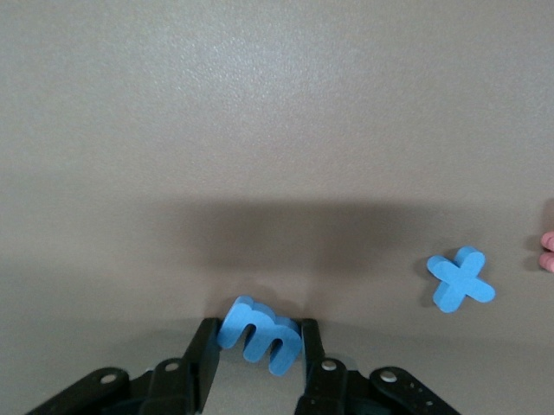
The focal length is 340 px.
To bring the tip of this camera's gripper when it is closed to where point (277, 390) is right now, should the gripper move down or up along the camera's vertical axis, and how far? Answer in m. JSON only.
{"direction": "down", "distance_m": 0.023}

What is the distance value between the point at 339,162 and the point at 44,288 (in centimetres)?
14.4

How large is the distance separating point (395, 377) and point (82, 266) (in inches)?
5.32

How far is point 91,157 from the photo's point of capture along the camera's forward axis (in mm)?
141

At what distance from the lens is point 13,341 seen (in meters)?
0.157

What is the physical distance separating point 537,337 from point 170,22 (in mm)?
208

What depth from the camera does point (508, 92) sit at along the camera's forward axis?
13.2 centimetres

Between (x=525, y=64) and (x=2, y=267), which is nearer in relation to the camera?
(x=525, y=64)

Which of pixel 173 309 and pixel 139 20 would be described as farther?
pixel 173 309

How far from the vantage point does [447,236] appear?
0.143m

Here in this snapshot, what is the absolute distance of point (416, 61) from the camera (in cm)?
13.1

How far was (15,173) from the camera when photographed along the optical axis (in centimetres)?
14.2

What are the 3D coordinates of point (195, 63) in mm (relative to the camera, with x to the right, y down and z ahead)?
(-34, -59, 133)

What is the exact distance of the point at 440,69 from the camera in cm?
13.1

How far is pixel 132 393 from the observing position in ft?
0.357

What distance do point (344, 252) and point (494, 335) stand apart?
0.080 metres

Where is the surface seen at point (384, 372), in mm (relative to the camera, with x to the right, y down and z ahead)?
(34, 53, 109)

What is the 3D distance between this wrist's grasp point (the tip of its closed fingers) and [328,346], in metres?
0.034

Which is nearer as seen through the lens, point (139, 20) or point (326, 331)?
point (139, 20)

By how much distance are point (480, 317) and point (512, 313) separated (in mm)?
14

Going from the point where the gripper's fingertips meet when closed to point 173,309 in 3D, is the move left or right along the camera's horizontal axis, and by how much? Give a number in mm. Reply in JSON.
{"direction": "left", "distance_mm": 38}

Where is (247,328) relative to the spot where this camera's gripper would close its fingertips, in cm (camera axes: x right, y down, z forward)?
(-0.4, -0.9, -1.2)

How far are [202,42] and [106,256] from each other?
10.0cm

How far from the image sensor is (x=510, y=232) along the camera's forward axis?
142 millimetres

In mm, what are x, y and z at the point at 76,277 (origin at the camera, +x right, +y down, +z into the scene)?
(-92, 30, 150)
